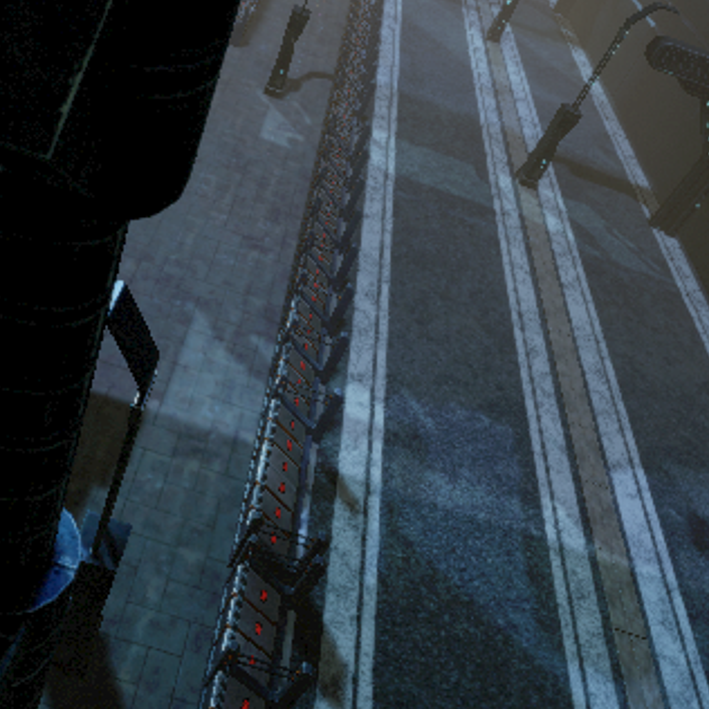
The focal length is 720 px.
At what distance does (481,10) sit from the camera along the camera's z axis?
30.1m

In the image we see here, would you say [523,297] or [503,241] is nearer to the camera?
[523,297]

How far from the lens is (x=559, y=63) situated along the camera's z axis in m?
28.6

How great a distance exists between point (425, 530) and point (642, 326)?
884 cm

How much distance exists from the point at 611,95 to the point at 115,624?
2624 centimetres

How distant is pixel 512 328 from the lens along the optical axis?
15.8 meters

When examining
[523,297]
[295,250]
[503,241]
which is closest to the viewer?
[295,250]

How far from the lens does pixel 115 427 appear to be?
10671 millimetres

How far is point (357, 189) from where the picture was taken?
15336 mm

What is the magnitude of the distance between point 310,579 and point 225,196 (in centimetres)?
861

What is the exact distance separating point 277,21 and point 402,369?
47.2 ft

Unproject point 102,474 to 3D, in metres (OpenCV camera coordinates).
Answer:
(-3.53, 1.61, 10.16)

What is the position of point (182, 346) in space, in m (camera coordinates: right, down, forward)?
(-2.91, -0.17, 12.09)

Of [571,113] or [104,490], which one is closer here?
[104,490]

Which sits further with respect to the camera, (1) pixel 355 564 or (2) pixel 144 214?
(1) pixel 355 564

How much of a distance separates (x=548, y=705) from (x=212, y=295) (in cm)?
786

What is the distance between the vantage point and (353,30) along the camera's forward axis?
2090cm

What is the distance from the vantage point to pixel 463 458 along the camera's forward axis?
42.4 feet

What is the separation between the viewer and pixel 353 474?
11836mm

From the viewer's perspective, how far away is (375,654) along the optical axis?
1022 cm

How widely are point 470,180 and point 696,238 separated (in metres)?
6.56

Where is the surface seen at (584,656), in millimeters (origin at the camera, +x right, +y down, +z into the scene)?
(3118, 4032, 11459)

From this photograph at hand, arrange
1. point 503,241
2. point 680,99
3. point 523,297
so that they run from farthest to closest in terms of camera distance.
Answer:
point 680,99, point 503,241, point 523,297
